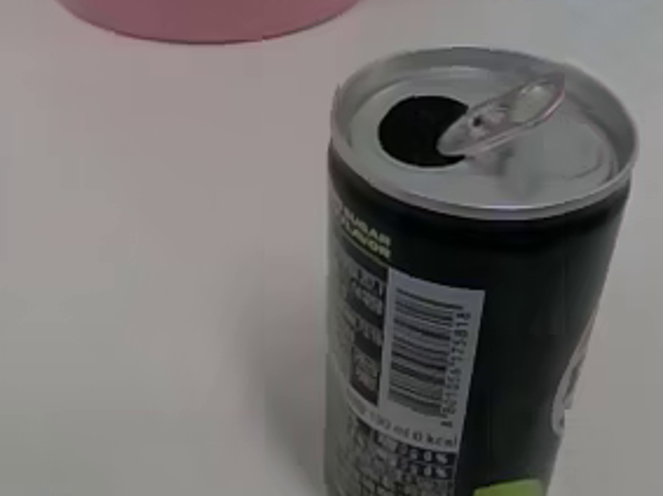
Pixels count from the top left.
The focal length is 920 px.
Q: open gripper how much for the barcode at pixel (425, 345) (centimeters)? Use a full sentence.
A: Measured across, the barcode at pixel (425, 345) comes to 1.3 centimeters.
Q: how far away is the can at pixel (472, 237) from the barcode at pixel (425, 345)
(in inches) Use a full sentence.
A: The direct distance between the barcode at pixel (425, 345) and the can at pixel (472, 237) works out to 1.0 inches.
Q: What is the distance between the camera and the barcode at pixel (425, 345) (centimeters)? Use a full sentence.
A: Relative to the camera, the barcode at pixel (425, 345) sits at a depth of 15.8 centimeters.
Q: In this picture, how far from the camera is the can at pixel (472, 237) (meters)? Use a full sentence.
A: Looking through the camera, the can at pixel (472, 237) is about 0.141 meters away.
